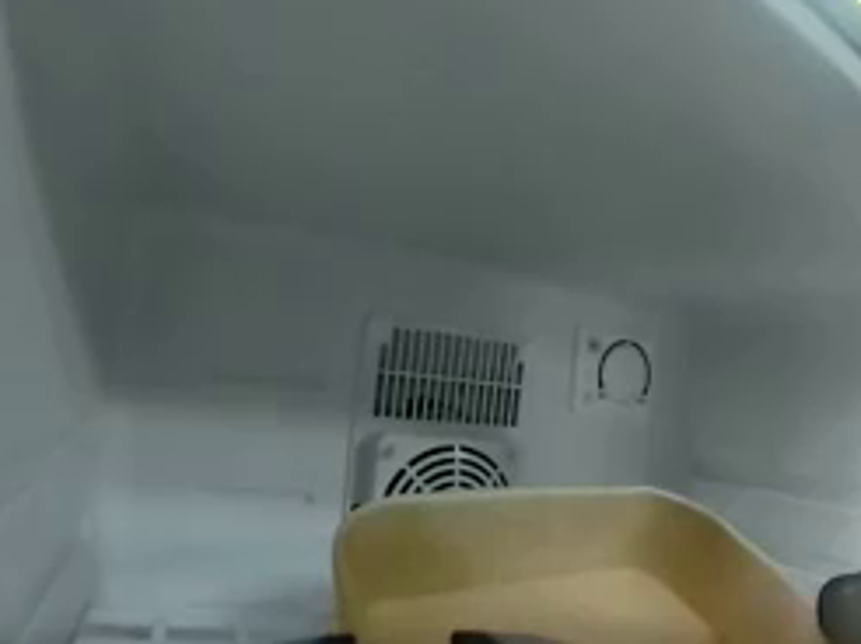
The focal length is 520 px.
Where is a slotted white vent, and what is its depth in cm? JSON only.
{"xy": [432, 372], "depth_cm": 27.8}
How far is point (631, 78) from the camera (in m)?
0.103
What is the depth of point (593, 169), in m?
0.151
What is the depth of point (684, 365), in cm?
33.4
